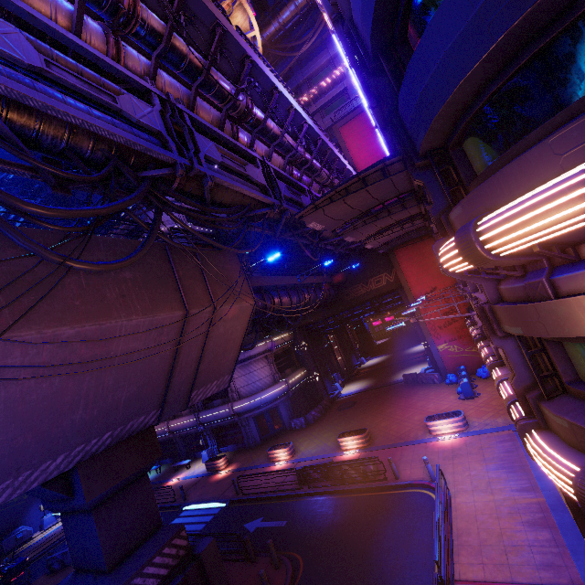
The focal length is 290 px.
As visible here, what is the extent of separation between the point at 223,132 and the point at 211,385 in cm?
1077

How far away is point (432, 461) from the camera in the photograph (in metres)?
15.2

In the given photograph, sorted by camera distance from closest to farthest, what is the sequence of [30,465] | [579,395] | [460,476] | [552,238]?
1. [552,238]
2. [579,395]
3. [30,465]
4. [460,476]

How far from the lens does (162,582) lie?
378 inches

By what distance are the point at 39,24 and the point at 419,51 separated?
7463 millimetres

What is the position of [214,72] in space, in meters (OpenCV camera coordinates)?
(-2.65, -7.45, 9.91)

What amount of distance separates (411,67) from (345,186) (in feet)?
12.9

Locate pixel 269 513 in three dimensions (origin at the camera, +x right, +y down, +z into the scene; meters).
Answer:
(-1.33, 12.56, 16.64)

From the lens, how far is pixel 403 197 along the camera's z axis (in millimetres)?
13445

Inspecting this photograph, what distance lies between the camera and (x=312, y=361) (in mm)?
35688

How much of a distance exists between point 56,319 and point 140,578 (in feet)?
28.4

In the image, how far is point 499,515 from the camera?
10555 mm

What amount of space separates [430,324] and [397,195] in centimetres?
1725

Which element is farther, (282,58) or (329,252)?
(282,58)

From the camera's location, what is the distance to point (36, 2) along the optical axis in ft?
20.2

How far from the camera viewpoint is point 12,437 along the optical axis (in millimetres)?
7023

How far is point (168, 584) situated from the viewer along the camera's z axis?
966 centimetres

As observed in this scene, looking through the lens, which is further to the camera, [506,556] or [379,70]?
[506,556]

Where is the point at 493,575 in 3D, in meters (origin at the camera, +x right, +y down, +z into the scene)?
(5.95, 8.39, 8.67)

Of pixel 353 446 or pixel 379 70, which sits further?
pixel 353 446

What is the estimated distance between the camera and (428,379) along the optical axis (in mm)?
26812

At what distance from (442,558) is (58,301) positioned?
14091mm

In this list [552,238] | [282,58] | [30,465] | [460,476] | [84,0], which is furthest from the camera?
[282,58]
